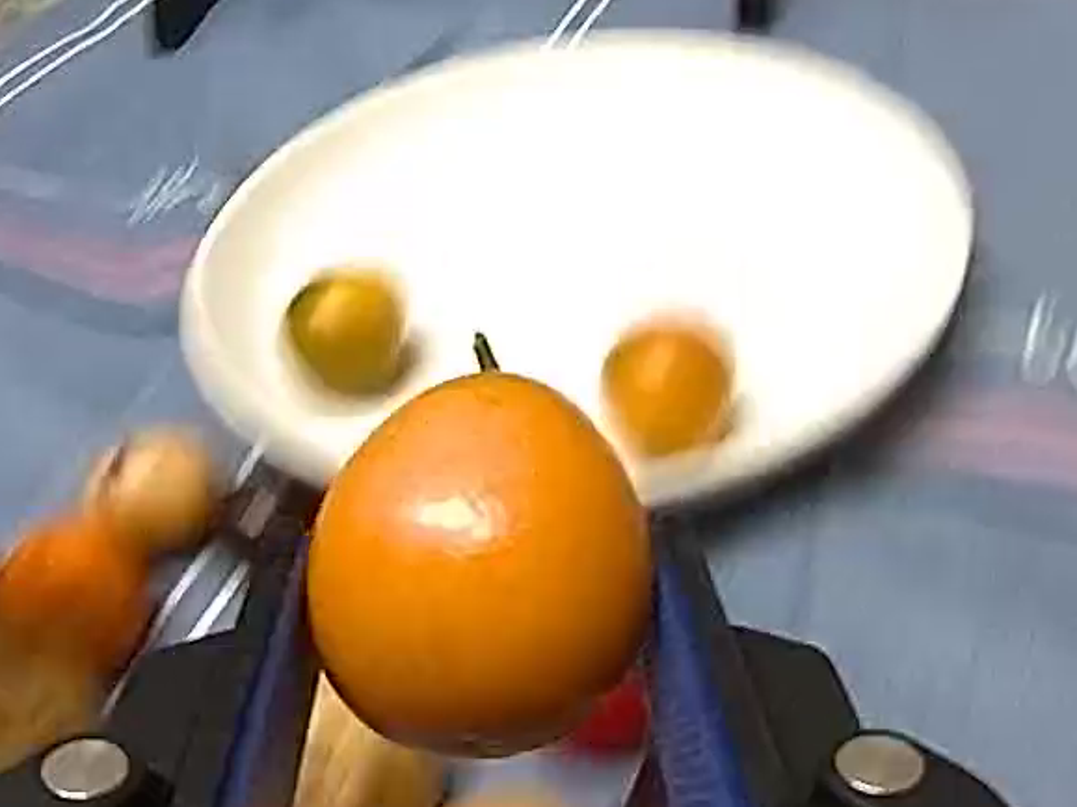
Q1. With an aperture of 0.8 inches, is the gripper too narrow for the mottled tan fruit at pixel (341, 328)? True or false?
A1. true

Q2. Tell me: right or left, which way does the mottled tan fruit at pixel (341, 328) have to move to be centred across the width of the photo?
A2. right

